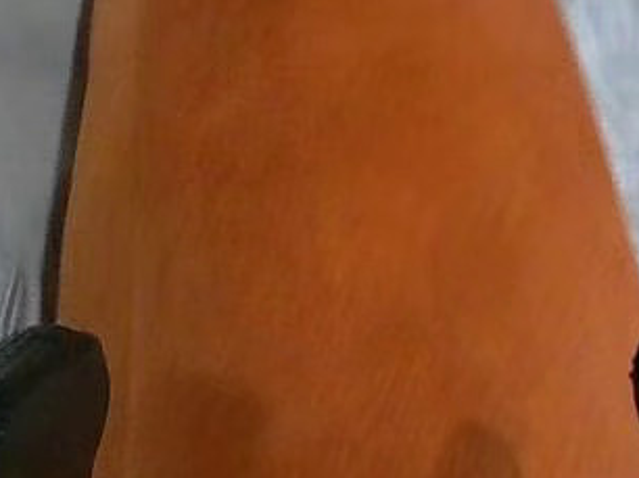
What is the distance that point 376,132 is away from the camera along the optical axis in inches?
6.97

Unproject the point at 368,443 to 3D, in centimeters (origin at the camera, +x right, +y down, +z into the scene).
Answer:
(0.8, 3.3, 13.6)

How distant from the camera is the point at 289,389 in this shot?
0.141 metres

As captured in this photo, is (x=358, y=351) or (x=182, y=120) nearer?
(x=358, y=351)

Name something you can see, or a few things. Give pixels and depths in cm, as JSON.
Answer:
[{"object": "pillow", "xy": [333, 203], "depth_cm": 16.4}]

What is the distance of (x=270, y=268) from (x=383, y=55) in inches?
2.48

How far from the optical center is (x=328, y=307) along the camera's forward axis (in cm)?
15.0

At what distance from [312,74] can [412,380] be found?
7.4cm

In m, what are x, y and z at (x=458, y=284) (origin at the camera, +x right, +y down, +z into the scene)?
(0.026, 0.009, 0.159)

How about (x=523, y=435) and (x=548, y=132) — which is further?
(x=548, y=132)

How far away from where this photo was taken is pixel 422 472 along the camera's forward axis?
13.4cm

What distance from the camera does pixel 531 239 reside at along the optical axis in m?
0.178

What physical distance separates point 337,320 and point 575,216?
0.244ft

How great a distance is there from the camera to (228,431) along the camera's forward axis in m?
0.139

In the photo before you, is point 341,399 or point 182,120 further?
point 182,120

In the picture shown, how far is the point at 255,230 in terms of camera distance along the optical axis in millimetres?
161

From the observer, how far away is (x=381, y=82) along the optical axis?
0.610ft

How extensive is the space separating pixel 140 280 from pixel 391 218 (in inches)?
1.96
